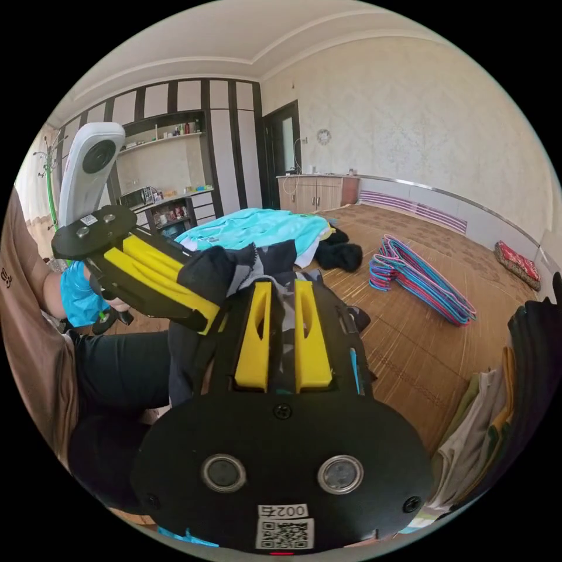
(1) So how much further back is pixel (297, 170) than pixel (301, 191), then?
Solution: 1.1 feet, approximately.
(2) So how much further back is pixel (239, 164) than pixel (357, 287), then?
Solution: 6.4 feet, approximately.
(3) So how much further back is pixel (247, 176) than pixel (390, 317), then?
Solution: 7.3 feet, approximately.
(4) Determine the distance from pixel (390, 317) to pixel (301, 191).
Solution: It's about 6.6 feet.
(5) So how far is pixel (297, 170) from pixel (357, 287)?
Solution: approx 8.4 feet
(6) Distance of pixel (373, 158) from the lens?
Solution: It's 4.5 feet away.
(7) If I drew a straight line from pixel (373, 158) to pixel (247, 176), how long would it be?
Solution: roughly 7.1 feet
